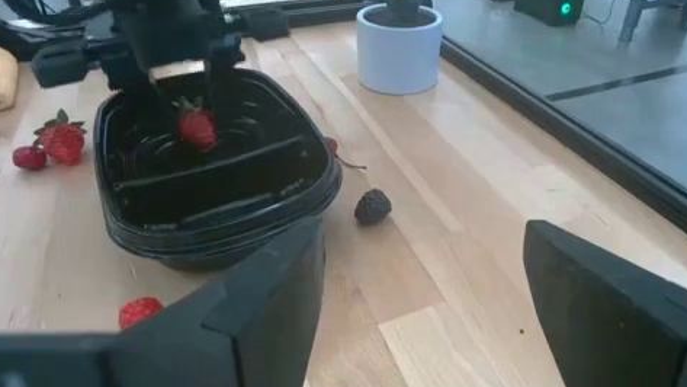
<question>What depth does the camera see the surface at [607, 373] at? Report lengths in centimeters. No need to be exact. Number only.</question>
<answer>7</answer>
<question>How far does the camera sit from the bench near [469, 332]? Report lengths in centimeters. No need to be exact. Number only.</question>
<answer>28</answer>
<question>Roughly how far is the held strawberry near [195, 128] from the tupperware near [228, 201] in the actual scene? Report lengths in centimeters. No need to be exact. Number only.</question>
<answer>7</answer>
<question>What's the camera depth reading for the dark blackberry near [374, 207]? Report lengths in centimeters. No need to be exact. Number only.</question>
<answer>35</answer>
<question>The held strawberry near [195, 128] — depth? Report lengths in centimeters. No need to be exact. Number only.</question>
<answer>40</answer>
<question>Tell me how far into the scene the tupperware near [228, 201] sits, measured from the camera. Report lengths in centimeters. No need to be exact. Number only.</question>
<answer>37</answer>
